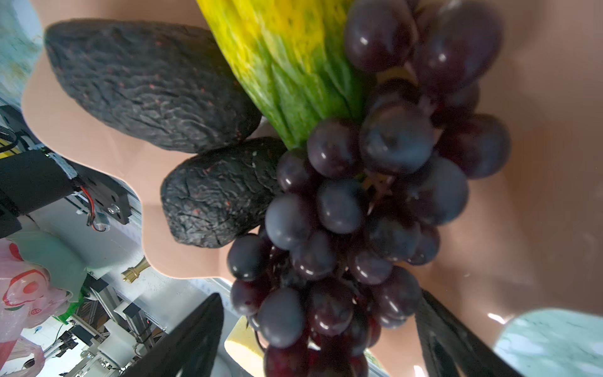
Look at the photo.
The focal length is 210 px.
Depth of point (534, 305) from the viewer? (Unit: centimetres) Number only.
6.8
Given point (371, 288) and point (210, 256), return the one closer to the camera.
point (371, 288)
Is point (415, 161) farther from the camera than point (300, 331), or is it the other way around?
point (300, 331)
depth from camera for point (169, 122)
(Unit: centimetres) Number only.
8.6
